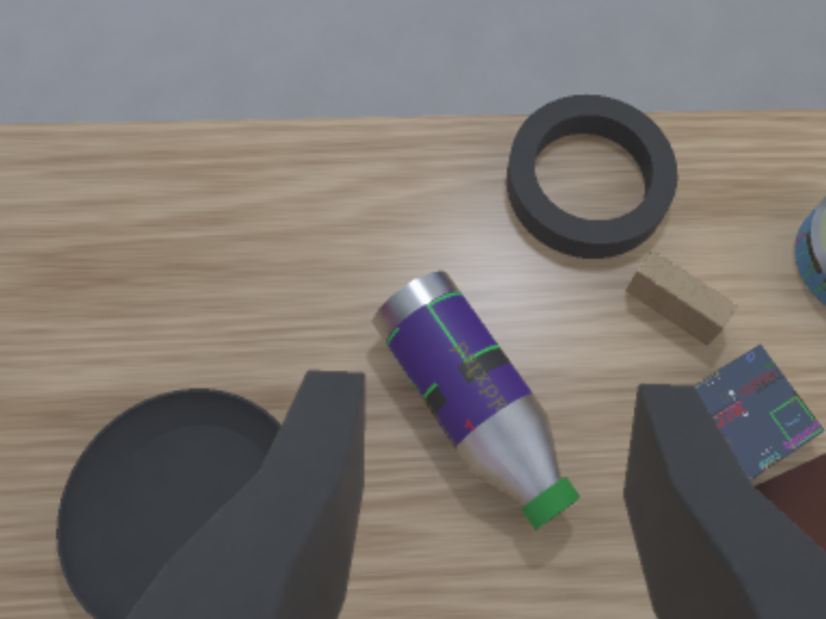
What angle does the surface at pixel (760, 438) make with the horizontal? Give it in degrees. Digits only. 0
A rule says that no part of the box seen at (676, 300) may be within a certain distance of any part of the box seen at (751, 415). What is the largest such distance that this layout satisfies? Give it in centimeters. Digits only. 1.7
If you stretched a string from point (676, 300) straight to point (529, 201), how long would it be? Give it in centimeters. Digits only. 10.7
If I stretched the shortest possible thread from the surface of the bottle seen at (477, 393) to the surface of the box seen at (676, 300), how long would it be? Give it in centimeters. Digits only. 9.3
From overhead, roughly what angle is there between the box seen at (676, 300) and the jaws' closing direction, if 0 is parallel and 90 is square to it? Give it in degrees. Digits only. 34
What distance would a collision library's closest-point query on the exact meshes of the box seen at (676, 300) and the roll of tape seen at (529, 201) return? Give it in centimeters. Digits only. 1.4
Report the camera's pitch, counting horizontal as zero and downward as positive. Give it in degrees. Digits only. 71
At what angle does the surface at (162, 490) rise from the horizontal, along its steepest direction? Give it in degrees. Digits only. 0
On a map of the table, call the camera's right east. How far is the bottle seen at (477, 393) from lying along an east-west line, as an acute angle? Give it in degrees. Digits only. 57
